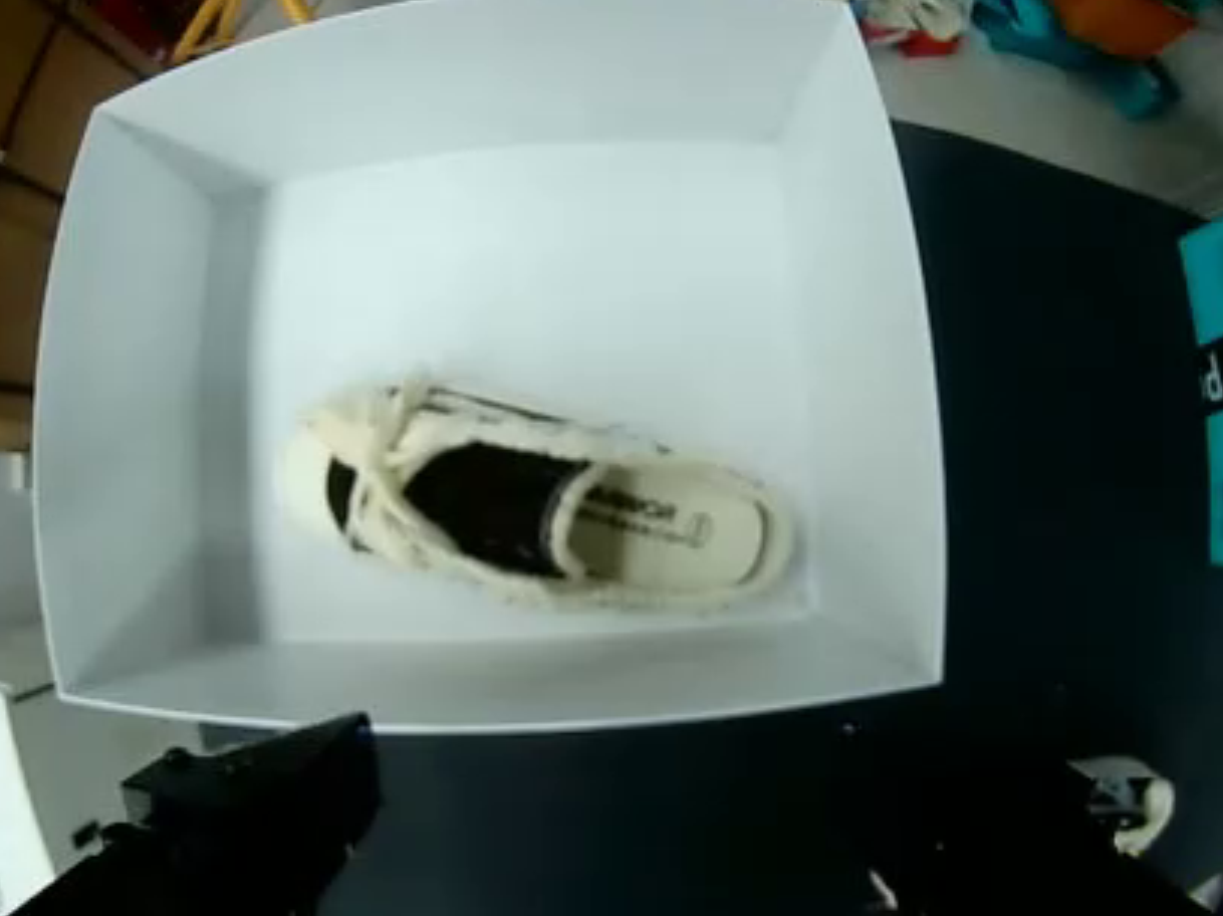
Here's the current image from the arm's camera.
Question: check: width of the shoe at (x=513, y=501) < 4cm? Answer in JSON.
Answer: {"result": false}

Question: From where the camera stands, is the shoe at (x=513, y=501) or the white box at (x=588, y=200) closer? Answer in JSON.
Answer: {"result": "shoe"}

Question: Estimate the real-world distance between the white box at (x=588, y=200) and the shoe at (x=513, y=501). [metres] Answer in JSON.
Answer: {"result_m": 0.189}

